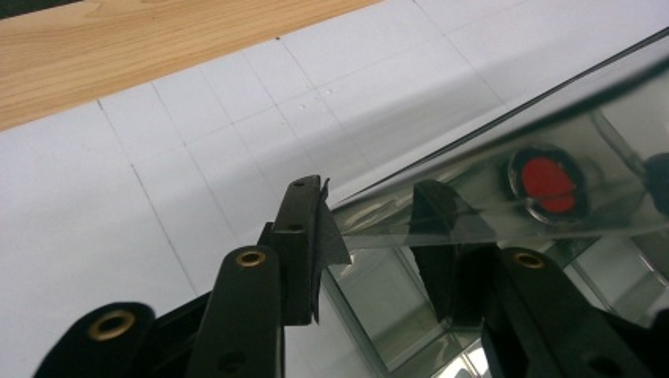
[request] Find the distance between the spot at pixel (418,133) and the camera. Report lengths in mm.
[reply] 229 millimeters
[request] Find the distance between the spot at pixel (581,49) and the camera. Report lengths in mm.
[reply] 288 millimeters
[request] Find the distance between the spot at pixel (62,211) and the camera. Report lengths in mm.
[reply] 174 millimeters
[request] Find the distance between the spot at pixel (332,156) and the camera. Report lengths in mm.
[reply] 211 millimeters
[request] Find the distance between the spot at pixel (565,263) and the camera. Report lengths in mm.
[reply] 209 millimeters
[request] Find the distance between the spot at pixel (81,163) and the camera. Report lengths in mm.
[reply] 185 millimeters
